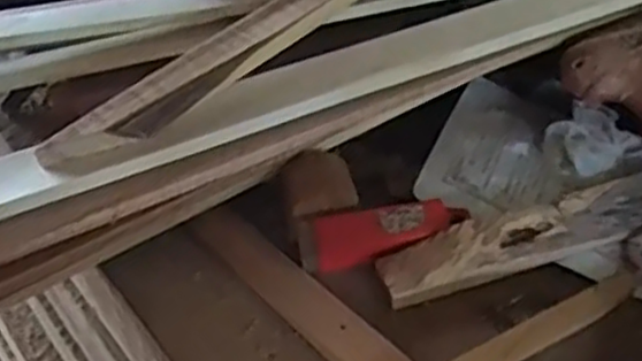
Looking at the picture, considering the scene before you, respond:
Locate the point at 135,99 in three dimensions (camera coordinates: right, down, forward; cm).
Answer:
(-12.5, -5.5, 55.8)

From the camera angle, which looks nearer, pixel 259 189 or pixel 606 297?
pixel 606 297

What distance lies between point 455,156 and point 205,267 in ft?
0.647

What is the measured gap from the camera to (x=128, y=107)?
0.557m

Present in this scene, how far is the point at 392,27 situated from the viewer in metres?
0.621

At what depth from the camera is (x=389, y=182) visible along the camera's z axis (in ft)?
2.074

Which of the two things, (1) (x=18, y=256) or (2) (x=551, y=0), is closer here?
(1) (x=18, y=256)

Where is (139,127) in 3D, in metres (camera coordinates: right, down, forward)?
(-0.119, -0.036, 0.550)

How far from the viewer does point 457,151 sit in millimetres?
614

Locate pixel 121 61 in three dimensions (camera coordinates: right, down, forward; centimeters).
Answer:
(-16.2, -9.7, 67.3)

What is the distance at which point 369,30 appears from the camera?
2.029 feet

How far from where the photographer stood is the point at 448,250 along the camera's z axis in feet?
1.803

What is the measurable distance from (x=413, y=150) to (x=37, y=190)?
0.282 m

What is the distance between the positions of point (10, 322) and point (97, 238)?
0.519 m

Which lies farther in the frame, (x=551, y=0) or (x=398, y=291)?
(x=551, y=0)

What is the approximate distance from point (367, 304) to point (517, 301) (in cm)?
10.0

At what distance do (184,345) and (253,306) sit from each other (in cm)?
5.1

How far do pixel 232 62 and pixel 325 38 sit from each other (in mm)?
75

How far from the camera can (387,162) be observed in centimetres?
64.5

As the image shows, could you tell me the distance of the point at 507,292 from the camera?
56.2 centimetres

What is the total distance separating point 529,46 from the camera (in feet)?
2.025
